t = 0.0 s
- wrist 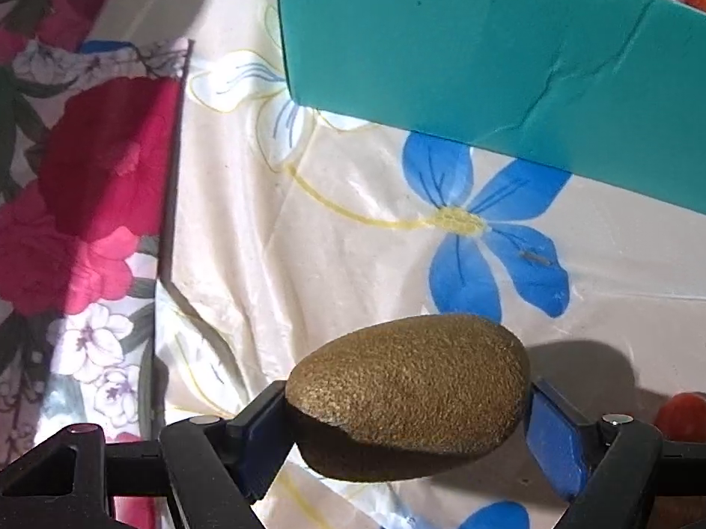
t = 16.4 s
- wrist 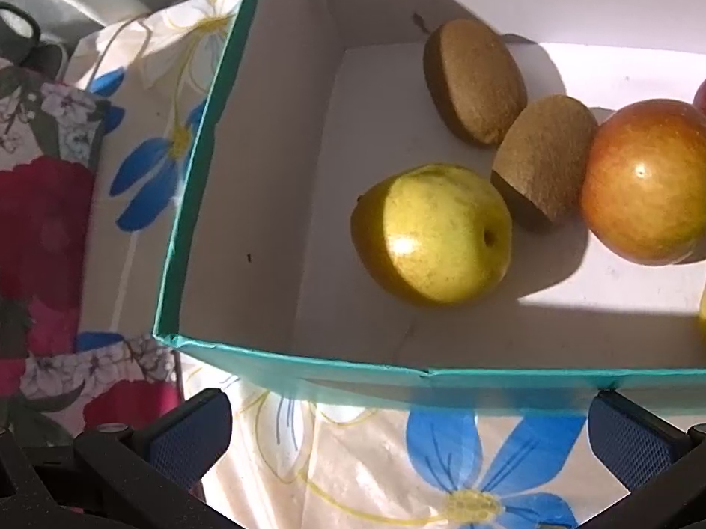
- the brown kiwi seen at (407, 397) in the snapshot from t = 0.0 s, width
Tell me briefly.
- 1.6 in wide.
